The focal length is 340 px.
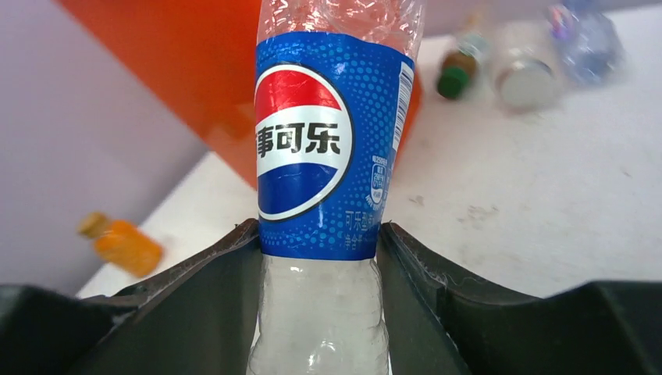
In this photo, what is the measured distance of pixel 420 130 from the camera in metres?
0.46

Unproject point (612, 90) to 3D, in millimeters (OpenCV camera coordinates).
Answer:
(304, -104, 359)

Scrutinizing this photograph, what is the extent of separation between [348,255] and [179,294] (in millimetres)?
57

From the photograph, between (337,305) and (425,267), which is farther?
(337,305)

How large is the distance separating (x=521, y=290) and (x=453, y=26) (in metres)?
0.48

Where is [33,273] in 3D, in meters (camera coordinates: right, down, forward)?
(-0.515, 0.150, 0.583)

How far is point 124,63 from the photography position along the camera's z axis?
37.4 centimetres

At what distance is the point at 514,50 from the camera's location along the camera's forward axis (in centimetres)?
38.6

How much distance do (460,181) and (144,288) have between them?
13.92 inches

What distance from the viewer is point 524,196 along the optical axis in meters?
0.33

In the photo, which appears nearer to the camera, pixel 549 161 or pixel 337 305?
pixel 337 305

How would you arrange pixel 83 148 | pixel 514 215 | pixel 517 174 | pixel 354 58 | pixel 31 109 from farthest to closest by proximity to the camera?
pixel 83 148, pixel 31 109, pixel 517 174, pixel 514 215, pixel 354 58

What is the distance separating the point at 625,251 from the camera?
255 mm

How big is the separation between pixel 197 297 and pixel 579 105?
17.17 inches

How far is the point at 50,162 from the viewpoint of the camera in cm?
57.6

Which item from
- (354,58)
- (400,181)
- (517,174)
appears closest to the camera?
(354,58)

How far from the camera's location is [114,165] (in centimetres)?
64.6

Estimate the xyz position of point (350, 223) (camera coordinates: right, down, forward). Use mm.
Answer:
(7, 12, 111)

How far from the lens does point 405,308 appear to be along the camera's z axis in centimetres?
10.1

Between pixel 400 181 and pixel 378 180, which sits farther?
pixel 400 181

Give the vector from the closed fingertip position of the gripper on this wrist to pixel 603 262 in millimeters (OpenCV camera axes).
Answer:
(215, 40, 108)

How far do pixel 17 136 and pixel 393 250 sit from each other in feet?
2.24

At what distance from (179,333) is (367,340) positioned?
7.3 cm

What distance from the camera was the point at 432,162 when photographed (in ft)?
1.35

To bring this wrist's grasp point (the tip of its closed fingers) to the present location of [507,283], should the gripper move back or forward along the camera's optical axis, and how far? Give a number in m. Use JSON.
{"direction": "forward", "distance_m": 0.131}

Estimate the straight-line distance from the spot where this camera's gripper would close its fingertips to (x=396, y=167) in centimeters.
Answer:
30.5

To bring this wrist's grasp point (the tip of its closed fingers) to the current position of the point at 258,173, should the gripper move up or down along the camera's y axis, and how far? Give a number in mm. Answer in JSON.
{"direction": "up", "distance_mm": 23}
